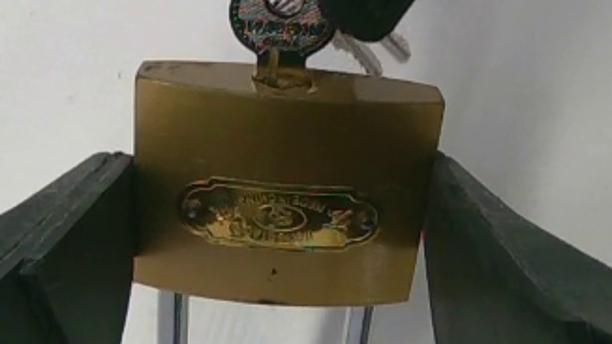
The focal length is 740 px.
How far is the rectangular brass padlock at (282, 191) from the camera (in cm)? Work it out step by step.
Real size: about 4.1 cm
Edges: (276, 303), (289, 88)
Apparent size = sqrt((289 - 276)^2 + (303 - 88)^2) = 215 px
Depth = focal length * real size / apparent size = 740 * 4.1 / 215 = 14.1 cm
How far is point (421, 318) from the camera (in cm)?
23.0
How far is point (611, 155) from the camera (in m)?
0.228
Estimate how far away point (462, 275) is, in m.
0.102
